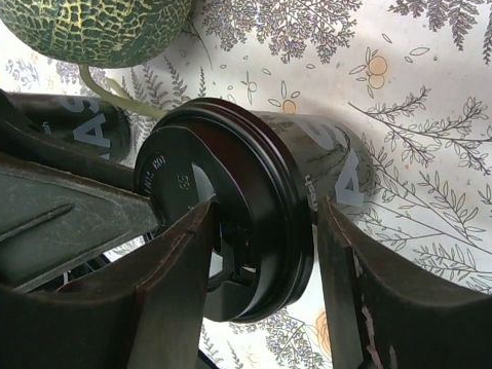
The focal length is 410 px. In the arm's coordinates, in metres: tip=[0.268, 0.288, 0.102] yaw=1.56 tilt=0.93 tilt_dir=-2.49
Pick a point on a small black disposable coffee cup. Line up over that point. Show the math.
Small black disposable coffee cup: at (265, 165)
Where the gripper would land: (265, 211)
Offset right in the picture ≈ 0.007 m
Offset up in the picture ≈ 0.020 m
Picture right, in the arm's axes = (cos(yaw), sin(yaw)) = (cos(1.56), sin(1.56)) = (0.011, 1.000)
Picture up, in the arm's axes = (-sin(yaw), cos(yaw)) = (-1.000, 0.011)
Move = offset right · picture right + offset up · picture up = 0.007 · (0.011, 1.000) + 0.020 · (-1.000, 0.011) = (-0.020, 0.007) m
Target = tip + move = (0.268, 0.288) + (-0.020, 0.007) = (0.248, 0.295) m
Distance to move = √((-0.020)² + 0.007²) = 0.021 m
Already lined up (within 0.02 m)? 0.021 ≥ 0.02, so no
